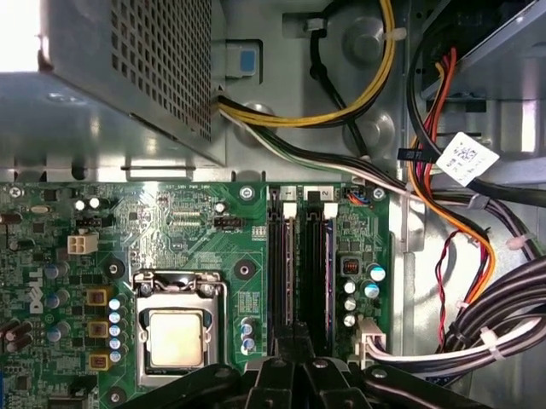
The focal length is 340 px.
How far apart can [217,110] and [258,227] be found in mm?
66

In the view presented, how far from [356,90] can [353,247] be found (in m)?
0.090

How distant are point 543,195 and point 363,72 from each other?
11.7 cm

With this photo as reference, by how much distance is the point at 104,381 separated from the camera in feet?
0.633

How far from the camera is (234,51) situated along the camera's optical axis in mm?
197

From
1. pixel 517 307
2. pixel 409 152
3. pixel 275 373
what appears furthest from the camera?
pixel 409 152

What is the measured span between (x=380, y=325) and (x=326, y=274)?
45 mm

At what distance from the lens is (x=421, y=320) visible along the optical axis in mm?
194

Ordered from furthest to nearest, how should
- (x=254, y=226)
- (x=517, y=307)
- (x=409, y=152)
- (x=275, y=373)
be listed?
1. (x=254, y=226)
2. (x=409, y=152)
3. (x=517, y=307)
4. (x=275, y=373)

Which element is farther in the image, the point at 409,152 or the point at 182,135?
the point at 409,152

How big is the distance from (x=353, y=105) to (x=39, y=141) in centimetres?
12.7

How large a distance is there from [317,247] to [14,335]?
0.172 meters

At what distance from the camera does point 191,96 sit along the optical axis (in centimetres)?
12.5

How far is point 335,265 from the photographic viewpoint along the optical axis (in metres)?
0.175

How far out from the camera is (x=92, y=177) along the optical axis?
0.195 m

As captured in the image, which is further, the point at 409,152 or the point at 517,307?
the point at 409,152

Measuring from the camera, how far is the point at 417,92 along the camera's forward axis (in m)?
0.186

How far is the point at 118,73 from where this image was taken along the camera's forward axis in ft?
0.225

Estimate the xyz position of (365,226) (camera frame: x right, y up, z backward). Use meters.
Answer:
(0.052, -0.010, -0.186)

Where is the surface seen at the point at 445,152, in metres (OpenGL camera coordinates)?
(0.057, 0.018, -0.111)

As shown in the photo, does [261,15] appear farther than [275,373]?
Yes

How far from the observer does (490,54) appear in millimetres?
130

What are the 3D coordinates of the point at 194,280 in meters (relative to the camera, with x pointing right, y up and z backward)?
(-0.043, -0.040, -0.188)
